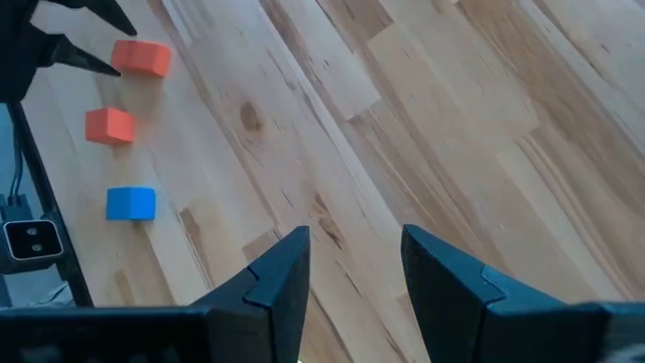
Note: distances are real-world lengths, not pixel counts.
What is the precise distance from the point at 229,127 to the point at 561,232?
285 millimetres

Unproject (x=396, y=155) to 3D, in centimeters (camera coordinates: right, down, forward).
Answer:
(5.6, -2.2, 26.5)

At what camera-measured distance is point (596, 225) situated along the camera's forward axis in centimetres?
22.1

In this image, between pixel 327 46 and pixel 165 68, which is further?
pixel 165 68

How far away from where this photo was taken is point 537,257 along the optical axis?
0.752 ft

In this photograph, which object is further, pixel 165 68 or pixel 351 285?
pixel 165 68

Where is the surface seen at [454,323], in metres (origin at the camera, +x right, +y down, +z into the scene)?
(0.027, 0.030, 0.071)

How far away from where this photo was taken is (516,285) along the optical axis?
0.07 metres

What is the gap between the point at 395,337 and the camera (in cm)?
25.0

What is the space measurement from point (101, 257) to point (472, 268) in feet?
1.26

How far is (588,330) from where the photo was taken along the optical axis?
0.04 m

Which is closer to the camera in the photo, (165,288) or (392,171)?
(392,171)

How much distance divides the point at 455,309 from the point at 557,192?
21.0cm

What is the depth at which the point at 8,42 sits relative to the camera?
21.1 cm

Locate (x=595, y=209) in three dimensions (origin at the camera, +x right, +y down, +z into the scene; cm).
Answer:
(18.4, 1.8, 22.3)

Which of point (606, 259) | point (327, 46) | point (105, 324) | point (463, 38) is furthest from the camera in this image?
point (327, 46)

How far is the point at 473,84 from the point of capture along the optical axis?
25.4cm

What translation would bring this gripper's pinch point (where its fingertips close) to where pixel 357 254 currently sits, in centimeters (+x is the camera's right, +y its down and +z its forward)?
(1.3, 3.9, 15.6)

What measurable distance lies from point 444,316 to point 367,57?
9.73 inches

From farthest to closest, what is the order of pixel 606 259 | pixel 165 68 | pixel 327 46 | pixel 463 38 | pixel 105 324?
pixel 165 68 → pixel 327 46 → pixel 463 38 → pixel 606 259 → pixel 105 324

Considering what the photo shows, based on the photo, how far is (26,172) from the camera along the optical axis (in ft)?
1.25

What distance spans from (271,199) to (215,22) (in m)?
0.19

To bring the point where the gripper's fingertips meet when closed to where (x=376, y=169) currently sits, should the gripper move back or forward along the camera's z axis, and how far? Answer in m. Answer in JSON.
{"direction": "forward", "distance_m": 0.159}

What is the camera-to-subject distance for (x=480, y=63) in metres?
0.25

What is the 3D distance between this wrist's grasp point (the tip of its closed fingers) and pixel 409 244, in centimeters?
1.9

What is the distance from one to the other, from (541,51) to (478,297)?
0.25 metres

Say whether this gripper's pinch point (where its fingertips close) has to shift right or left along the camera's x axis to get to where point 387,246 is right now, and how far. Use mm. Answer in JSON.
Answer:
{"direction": "right", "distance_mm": 37}
